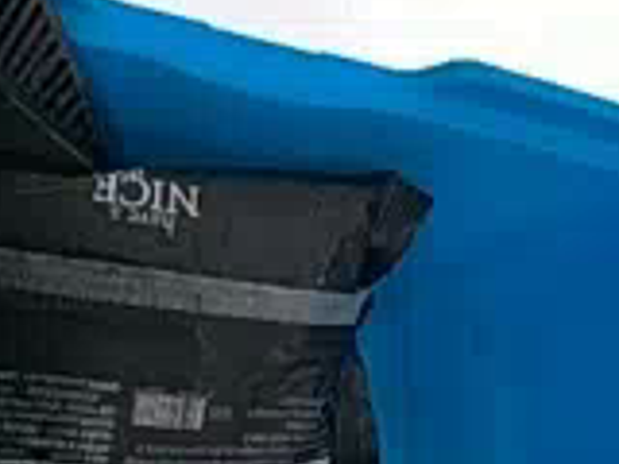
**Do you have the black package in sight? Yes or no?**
Yes

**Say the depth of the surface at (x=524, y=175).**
9 inches

